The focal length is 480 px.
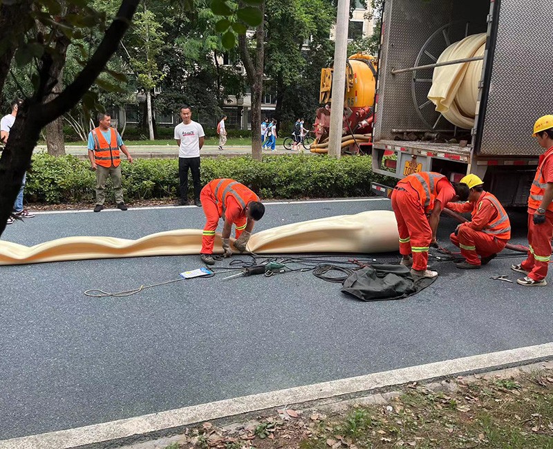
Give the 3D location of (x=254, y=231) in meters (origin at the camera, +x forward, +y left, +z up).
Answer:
(7.03, 0.32, -0.10)

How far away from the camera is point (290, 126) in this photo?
35.7 metres

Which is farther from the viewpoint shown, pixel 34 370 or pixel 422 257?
pixel 422 257

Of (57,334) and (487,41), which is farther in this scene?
(487,41)

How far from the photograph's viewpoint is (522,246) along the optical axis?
668cm

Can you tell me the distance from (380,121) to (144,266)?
4.63m

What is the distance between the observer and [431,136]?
8.05m

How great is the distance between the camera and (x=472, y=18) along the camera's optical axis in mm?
8102

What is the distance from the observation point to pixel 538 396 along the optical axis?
3.14 metres

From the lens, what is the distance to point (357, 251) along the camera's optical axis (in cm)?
617

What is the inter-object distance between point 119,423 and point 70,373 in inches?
30.3

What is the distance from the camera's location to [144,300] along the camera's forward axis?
4.59 meters

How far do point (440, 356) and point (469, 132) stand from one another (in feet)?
18.8

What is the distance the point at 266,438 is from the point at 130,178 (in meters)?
6.74

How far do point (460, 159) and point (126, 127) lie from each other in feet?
102

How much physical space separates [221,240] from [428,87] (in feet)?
15.3

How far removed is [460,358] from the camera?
3631 mm

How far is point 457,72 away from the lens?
23.2 ft

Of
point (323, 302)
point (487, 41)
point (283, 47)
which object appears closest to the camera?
point (323, 302)

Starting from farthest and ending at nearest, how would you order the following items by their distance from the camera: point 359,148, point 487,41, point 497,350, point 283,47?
point 283,47 > point 359,148 > point 487,41 > point 497,350

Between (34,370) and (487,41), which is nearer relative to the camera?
(34,370)

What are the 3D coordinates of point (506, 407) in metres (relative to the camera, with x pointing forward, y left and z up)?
(3.03, -1.45, -1.15)

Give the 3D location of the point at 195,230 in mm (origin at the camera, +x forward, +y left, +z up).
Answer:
(6031, 1022, -74)
